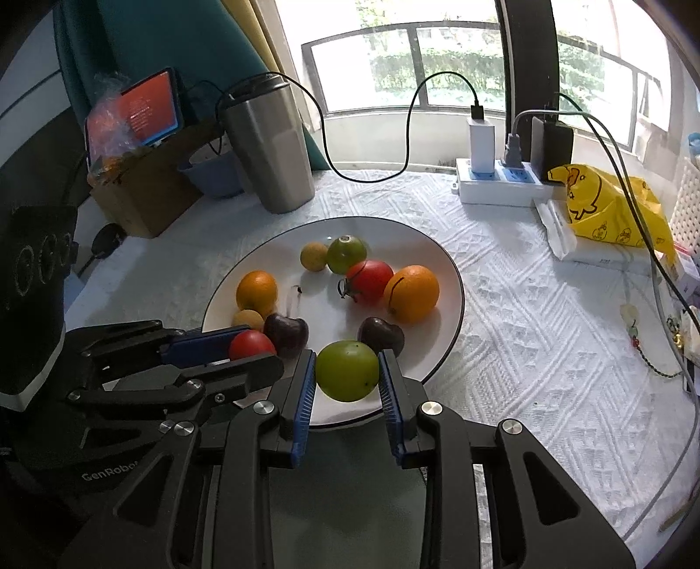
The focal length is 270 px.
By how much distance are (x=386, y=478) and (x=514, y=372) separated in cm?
9.7

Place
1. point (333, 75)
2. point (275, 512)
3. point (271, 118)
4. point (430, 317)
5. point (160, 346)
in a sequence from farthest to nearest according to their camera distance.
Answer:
point (333, 75), point (271, 118), point (430, 317), point (160, 346), point (275, 512)

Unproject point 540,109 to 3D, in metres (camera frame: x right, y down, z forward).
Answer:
(0.248, -0.226, 0.220)

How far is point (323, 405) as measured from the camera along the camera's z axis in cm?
13.8

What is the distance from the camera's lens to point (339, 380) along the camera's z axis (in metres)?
0.11

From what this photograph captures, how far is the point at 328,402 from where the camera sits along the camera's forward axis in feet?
0.46

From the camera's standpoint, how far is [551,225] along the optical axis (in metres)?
0.19

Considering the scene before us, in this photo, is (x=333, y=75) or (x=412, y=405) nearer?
(x=412, y=405)

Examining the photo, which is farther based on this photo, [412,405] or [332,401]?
[332,401]

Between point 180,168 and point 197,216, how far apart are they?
8.8 cm

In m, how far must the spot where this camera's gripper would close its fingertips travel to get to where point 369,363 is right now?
0.02

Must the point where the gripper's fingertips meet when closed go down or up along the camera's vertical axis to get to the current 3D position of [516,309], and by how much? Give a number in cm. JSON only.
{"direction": "up", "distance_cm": 2.0}

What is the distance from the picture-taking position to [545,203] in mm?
214

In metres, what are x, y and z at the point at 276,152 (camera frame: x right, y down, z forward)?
(-0.077, -0.147, 0.265)

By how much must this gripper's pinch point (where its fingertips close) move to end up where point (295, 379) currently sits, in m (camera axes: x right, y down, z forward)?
(-0.020, -0.002, -0.034)

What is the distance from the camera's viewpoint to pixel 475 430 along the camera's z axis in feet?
0.23

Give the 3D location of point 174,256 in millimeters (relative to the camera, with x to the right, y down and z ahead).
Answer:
(-235, -40, 315)

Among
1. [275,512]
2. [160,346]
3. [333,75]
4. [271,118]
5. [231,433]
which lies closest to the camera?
[231,433]

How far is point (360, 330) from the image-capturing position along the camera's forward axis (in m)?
0.15

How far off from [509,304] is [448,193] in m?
0.17

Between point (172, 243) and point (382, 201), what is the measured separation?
0.31 m

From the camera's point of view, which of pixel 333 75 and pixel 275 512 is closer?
pixel 275 512

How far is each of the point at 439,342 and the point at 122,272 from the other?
18.30 inches

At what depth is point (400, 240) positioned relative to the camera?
207 millimetres

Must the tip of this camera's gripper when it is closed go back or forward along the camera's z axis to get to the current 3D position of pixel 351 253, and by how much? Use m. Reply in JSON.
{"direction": "forward", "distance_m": 0.068}

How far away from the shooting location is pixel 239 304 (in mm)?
187
